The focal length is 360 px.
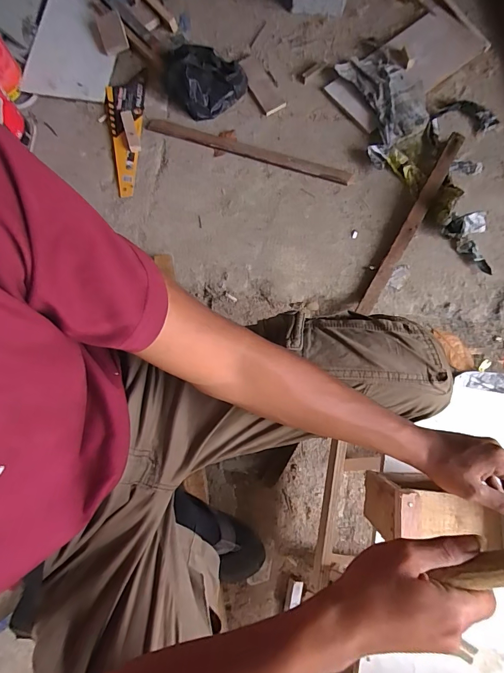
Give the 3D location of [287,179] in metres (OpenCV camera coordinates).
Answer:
(0.087, -0.381, 0.877)

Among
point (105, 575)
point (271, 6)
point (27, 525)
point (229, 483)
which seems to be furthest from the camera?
point (271, 6)

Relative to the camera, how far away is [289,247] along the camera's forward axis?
2.772 feet

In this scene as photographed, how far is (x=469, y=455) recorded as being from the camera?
0.390 metres

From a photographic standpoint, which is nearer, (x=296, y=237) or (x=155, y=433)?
(x=155, y=433)

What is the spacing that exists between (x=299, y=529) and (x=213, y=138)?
0.923m

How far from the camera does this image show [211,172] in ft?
2.919

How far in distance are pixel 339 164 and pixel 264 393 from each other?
0.747 meters

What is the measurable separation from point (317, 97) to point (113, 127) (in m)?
0.524

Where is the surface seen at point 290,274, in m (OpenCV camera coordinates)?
(0.089, -0.143, 0.828)

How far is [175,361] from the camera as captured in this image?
0.988 feet

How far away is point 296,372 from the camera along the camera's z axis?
352mm

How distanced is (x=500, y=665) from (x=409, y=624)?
1.282 ft

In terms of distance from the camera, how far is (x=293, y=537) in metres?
0.761

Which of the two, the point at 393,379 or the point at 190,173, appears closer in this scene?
the point at 393,379

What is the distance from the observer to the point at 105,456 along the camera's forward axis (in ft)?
1.219

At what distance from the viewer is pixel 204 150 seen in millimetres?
891

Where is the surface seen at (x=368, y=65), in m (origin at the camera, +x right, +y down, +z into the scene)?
(0.304, -0.703, 0.936)

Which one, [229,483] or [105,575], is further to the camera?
[229,483]

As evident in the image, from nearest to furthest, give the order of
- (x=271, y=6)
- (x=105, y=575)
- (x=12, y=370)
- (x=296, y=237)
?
1. (x=12, y=370)
2. (x=105, y=575)
3. (x=296, y=237)
4. (x=271, y=6)

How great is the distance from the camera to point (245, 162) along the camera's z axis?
0.884 m

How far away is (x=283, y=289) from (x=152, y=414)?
476 millimetres

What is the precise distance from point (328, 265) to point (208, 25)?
2.685 ft
